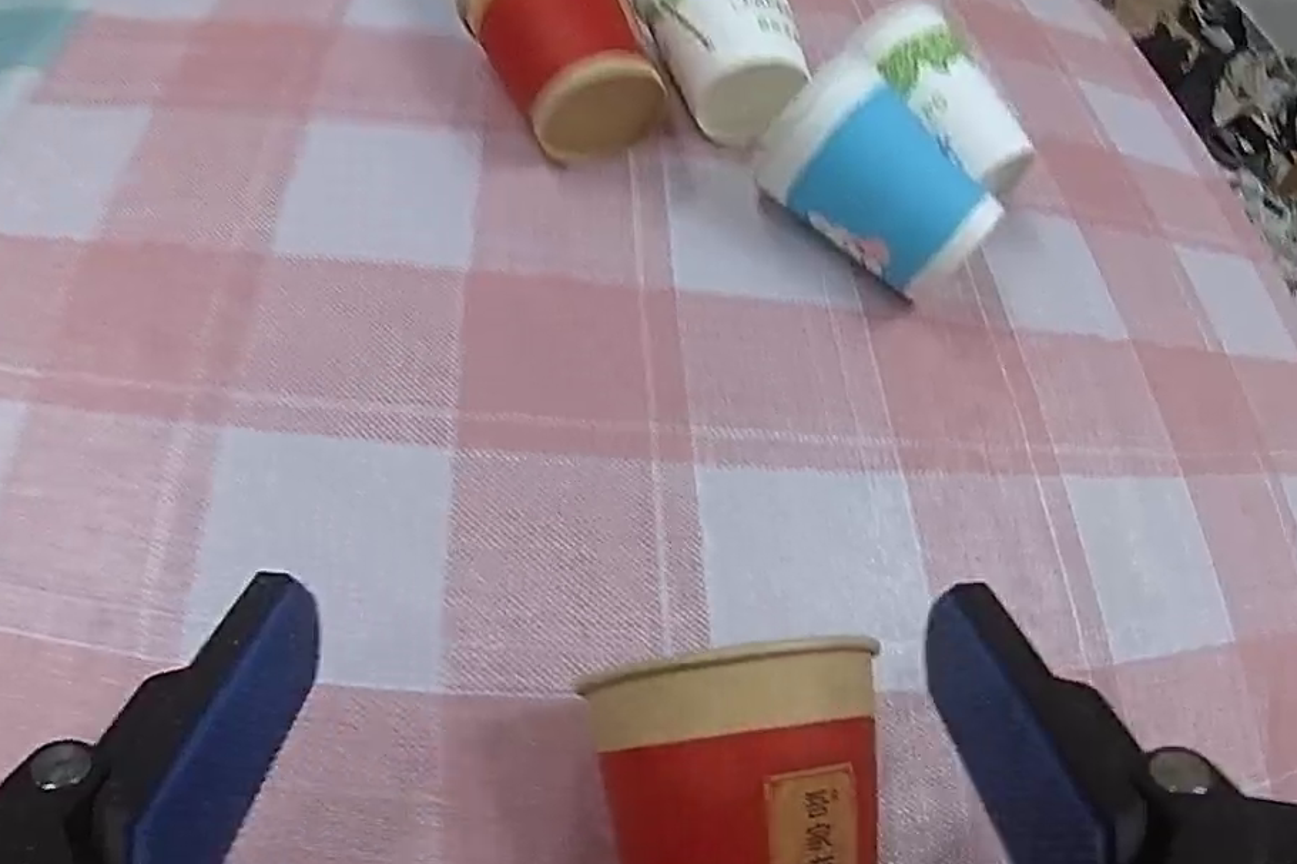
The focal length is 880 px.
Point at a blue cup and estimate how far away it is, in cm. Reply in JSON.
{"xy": [844, 158], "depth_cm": 31.8}
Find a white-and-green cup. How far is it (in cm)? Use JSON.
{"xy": [908, 43], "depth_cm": 36.4}
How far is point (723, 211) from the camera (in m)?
0.36
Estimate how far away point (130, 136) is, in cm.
32.9
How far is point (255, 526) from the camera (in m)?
0.24
